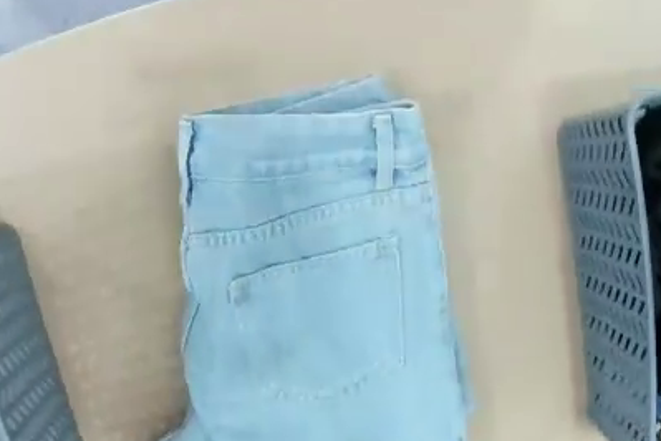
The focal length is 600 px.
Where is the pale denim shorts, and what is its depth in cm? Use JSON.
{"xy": [318, 322], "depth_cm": 44.4}
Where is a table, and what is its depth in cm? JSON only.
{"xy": [5, 123], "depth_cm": 42.7}
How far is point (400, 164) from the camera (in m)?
0.401
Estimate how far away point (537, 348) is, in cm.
47.5
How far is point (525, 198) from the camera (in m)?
0.444
